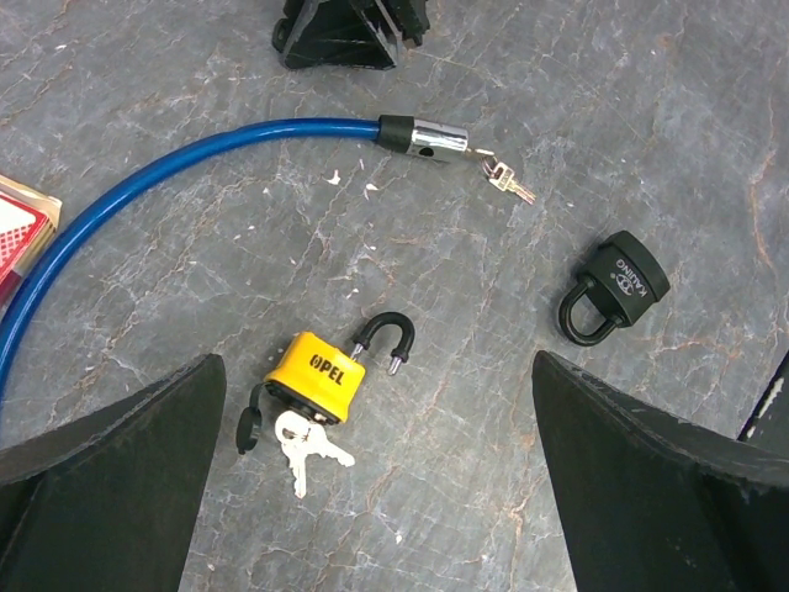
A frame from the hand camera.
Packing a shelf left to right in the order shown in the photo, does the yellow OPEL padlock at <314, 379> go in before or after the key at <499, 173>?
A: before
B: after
A
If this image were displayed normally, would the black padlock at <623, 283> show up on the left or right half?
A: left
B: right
B
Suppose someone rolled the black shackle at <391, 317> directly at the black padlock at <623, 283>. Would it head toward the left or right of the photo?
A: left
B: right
B
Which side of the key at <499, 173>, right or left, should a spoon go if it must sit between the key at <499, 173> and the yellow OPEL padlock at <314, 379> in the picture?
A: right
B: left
B
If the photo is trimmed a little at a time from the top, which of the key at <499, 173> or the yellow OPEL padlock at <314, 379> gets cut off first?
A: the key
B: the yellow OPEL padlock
A
